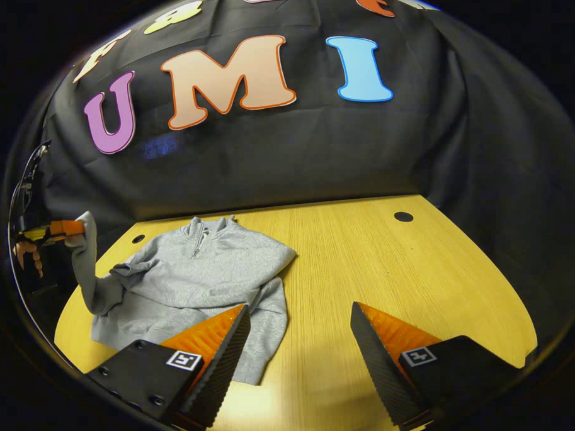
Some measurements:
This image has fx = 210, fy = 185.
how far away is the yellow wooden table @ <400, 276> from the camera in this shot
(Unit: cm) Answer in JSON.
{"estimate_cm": 32.7}

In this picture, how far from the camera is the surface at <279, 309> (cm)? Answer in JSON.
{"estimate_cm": 29.4}

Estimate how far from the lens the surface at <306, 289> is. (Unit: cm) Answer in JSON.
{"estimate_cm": 34.5}

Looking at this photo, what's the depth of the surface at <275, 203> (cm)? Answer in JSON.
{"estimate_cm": 66.3}

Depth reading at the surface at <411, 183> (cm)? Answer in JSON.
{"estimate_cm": 60.2}

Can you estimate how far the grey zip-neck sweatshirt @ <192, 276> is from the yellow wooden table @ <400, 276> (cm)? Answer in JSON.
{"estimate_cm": 42.4}

